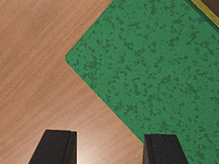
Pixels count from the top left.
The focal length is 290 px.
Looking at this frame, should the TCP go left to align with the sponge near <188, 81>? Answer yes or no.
no
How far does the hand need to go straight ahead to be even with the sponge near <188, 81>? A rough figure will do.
approximately 0.05 metres
